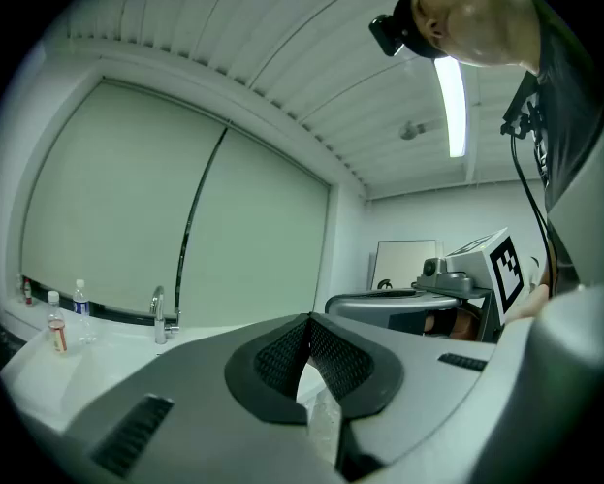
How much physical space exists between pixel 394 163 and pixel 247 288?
110.27 inches

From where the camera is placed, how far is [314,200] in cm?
222.0

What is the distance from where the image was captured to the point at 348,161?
222.7 centimetres

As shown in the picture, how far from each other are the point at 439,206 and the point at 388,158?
1.221 m

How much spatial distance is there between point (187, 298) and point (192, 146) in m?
1.462

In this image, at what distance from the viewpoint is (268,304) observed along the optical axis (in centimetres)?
167.3

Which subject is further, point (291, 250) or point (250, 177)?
point (291, 250)

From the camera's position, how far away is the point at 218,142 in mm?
1276

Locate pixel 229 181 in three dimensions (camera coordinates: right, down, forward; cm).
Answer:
(-76.6, -63.1, 138.9)

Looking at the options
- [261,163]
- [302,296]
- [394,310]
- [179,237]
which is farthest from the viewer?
[302,296]

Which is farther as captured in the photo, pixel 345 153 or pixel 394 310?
pixel 345 153

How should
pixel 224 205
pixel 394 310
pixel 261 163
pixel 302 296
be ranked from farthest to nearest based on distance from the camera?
pixel 302 296 > pixel 261 163 > pixel 224 205 > pixel 394 310

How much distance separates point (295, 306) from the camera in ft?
6.367

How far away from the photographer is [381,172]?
90.15 inches

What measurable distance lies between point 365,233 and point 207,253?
2732 mm

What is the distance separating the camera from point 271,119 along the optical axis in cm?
140.2

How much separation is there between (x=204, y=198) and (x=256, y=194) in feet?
1.876

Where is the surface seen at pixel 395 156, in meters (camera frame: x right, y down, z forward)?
(1.434, -1.319, 1.840)

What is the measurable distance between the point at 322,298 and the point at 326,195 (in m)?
1.683

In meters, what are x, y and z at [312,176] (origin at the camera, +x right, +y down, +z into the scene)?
(0.167, -1.042, 2.188)

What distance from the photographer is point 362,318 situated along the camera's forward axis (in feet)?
0.295

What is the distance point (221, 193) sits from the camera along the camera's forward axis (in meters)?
1.341

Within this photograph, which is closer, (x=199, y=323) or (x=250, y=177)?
(x=199, y=323)
